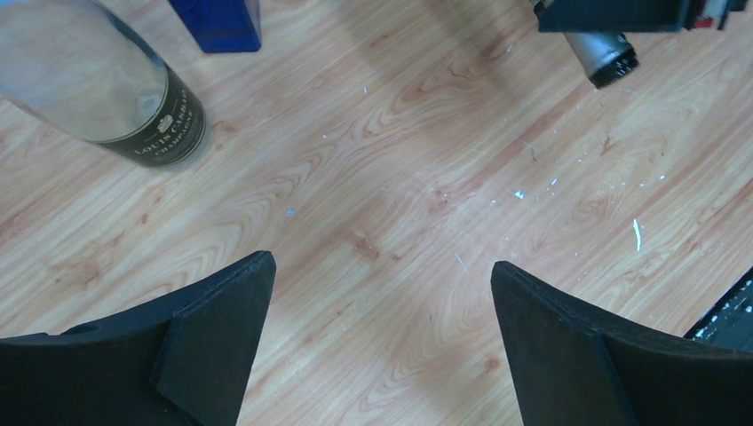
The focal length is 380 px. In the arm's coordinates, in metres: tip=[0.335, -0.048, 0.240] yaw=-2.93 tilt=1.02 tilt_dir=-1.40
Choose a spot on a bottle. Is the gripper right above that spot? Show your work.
Bottle: pixel (84, 75)
Spot straight below the gripper: (368, 270)
Offset right in the picture ≈ -0.163 m
Offset up in the picture ≈ 0.102 m
Picture right, in the arm's axes = (cos(yaw), sin(yaw)) = (cos(-2.93), sin(-2.93)) = (-0.978, -0.210)
Picture up, in the arm's axes = (-sin(yaw), cos(yaw)) = (0.210, -0.978)
Move = offset right × picture right + offset up × picture up = -0.163 × (-0.978, -0.210) + 0.102 × (0.210, -0.978) = (0.181, -0.066) m
New position = tip + move = (0.335, -0.048) + (0.181, -0.066) = (0.516, -0.114) m
Distance to move = √(0.181² + (-0.066)²) = 0.193 m
Lined up (within 0.02 m)? 0.193 ≥ 0.02, so no
